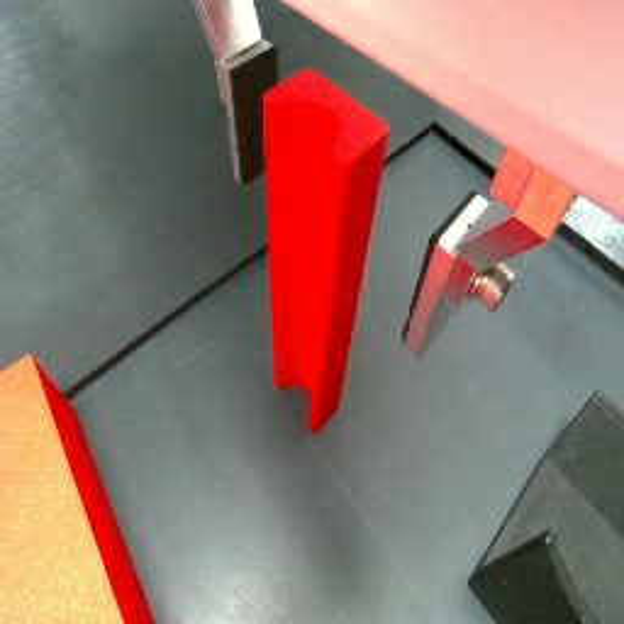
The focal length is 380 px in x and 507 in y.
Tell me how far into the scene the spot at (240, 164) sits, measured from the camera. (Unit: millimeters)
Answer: 149 mm.
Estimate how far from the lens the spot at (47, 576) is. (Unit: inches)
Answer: 6 in.
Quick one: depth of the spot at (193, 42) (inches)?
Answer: 10 in.
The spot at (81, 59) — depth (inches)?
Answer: 9 in.
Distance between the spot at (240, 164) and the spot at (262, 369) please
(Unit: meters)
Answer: 0.13 m.
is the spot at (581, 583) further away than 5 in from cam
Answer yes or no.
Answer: Yes.
